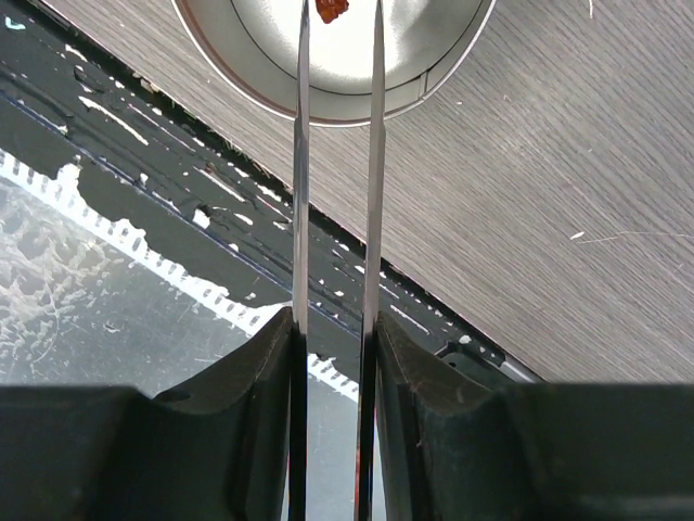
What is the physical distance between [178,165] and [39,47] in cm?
10.4

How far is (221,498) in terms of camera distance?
6.0 cm

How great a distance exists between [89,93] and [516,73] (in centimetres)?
25.7

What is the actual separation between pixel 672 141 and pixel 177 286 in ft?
1.12

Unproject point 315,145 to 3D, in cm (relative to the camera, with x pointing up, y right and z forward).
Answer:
(7.3, -1.6, 26.2)

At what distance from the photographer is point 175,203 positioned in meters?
0.30

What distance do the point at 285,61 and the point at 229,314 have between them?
0.20 metres

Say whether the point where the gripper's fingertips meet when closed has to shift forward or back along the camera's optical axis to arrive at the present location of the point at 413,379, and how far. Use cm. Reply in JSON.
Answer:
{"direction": "back", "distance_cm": 6.6}

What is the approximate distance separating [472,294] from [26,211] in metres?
0.35

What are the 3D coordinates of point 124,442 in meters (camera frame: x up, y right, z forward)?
(-0.014, -0.018, 0.035)

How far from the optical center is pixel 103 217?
0.32 meters

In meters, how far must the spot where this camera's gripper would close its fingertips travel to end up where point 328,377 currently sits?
0.24

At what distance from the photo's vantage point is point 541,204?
25.4 centimetres

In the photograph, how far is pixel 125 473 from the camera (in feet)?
0.12

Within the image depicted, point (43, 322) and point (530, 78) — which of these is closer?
point (530, 78)

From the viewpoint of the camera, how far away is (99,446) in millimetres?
32

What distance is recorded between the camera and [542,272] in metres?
0.28

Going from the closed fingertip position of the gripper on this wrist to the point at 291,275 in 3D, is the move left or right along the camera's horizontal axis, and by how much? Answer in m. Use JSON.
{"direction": "left", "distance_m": 0.035}

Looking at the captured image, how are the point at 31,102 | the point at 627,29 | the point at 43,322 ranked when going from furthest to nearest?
the point at 43,322
the point at 31,102
the point at 627,29

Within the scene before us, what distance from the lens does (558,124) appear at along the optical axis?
0.23 meters

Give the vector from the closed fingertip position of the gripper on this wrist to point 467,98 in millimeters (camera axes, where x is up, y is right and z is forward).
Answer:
(108, 71, 80)

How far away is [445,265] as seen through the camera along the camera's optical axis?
0.956 feet

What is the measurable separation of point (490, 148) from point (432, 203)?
0.155ft

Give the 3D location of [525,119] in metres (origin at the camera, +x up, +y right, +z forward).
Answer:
(0.079, 0.100, 0.230)

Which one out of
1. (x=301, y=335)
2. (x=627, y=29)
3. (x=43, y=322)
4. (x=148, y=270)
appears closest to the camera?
(x=301, y=335)

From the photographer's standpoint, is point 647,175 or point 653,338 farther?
point 653,338

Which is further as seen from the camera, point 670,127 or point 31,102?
point 31,102
